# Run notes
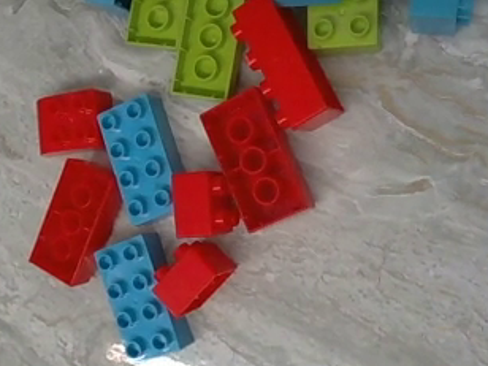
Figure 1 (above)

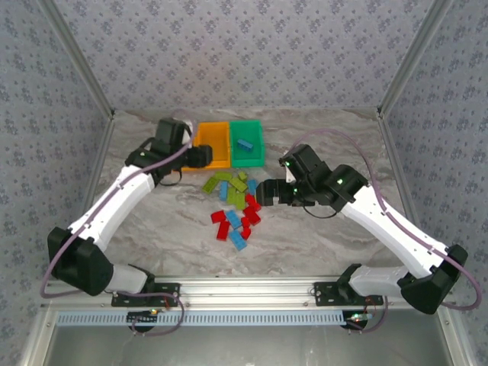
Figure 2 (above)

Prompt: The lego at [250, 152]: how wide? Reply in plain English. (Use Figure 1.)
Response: The width of the lego at [250, 152] is 34mm.

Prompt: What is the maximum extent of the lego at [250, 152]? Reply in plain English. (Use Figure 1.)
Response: The maximum extent of the lego at [250, 152] is roughly 64mm.

